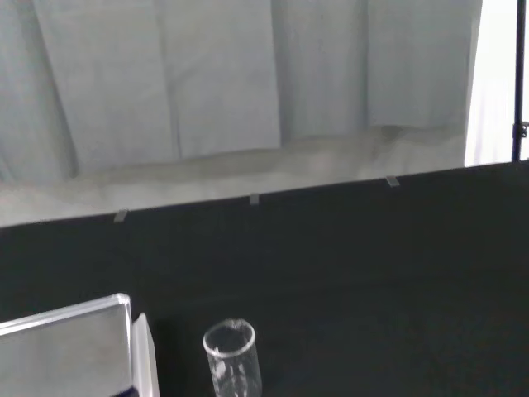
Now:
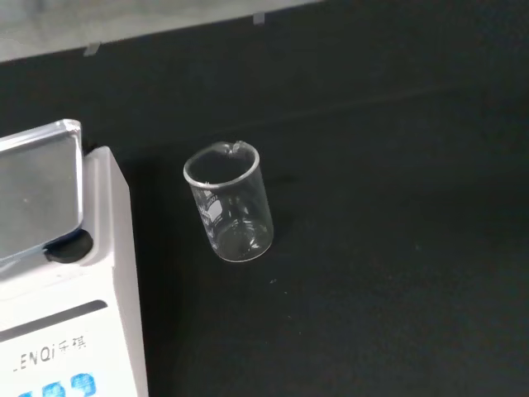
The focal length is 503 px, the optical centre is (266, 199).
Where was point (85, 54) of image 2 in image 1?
[115, 219]
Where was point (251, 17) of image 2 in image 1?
[248, 198]
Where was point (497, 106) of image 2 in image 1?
[424, 293]
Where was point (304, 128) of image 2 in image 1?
[286, 300]
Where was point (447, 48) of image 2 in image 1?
[393, 240]
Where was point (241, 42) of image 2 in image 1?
[240, 220]
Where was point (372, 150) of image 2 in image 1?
[334, 323]
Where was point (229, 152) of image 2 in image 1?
[234, 327]
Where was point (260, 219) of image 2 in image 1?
[253, 378]
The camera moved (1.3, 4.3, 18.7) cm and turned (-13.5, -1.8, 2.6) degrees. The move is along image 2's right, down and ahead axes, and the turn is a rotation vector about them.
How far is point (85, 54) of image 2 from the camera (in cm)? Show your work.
Same point in image 1: (115, 219)
Lens distortion: small
Corrected for the turn = (115, 219) rotated by (13.5, 1.8, -2.6) degrees = (128, 106)
Shift in y = 106 - 54 = 52 px
Pixels from centre = 106 - 199 = -93 px
Depth = (focal length * move down - pixels from centre * move ahead) / shift = (503 * 4.3 - (-93) * 18.7) / 52 = (2162.9 - (-1739.1)) / 52 = 3902 / 52 = 75.0 cm
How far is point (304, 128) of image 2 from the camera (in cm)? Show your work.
Same point in image 1: (286, 300)
Lens distortion: small
Corrected for the turn = (286, 300) rotated by (13.5, 1.8, -2.6) degrees = (303, 179)
Shift in y = 179 - 128 = 51 px
Pixels from centre = 179 - 199 = -20 px
Depth = (focal length * move down - pixels from centre * move ahead) / shift = (503 * 4.3 - (-20) * 18.7) / 51 = (2162.9 - (-374)) / 51 = 2536.9 / 51 = 49.7 cm
